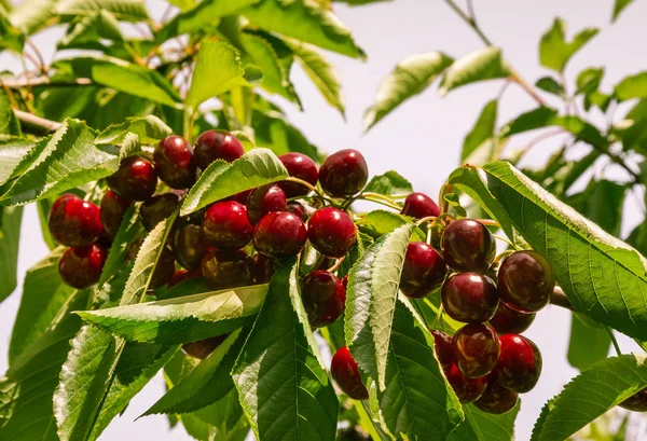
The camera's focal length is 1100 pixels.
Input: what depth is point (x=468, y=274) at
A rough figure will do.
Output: It's roughly 47 centimetres from the lens.
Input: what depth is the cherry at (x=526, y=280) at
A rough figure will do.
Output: It's roughly 46 centimetres from the lens.
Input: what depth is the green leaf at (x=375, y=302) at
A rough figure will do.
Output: It's roughly 42 centimetres from the lens.
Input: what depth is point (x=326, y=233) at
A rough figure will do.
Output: It's roughly 48 centimetres from the lens.
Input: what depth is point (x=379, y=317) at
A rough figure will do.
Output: It's roughly 41 centimetres from the lens.
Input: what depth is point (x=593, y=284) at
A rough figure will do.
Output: It's roughly 45 centimetres from the lens.
